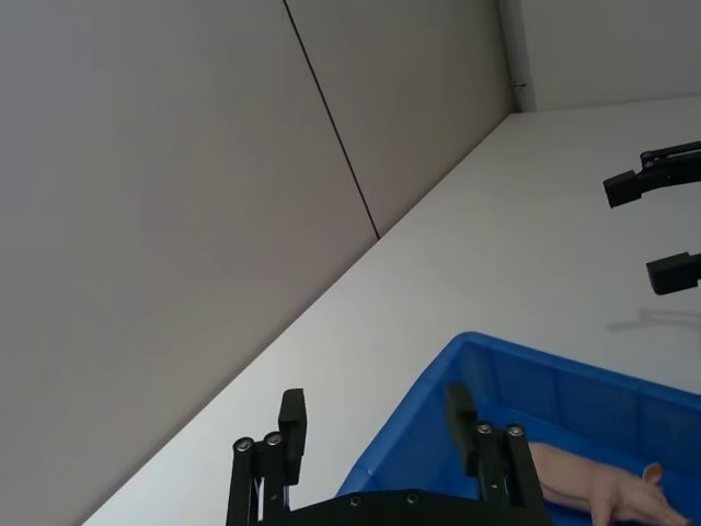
So which is further, the point at (486,406) or the point at (492,489)?
Answer:
the point at (486,406)
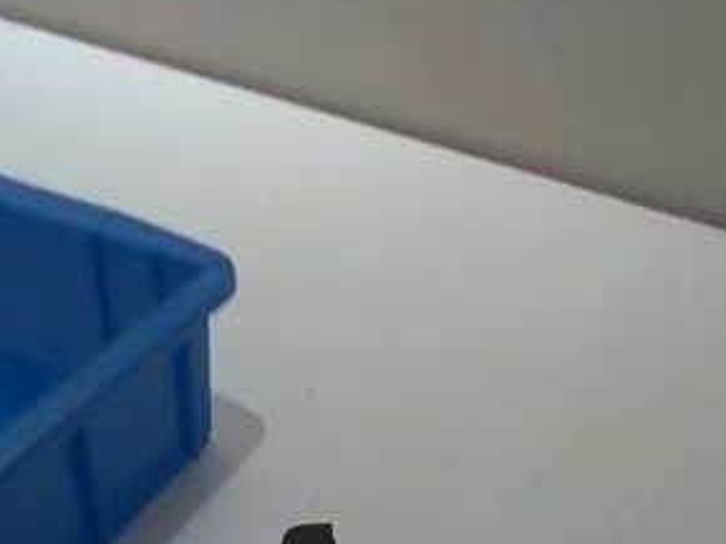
So which is further, the point at (404,265) or the point at (576,522)?
Answer:
the point at (404,265)
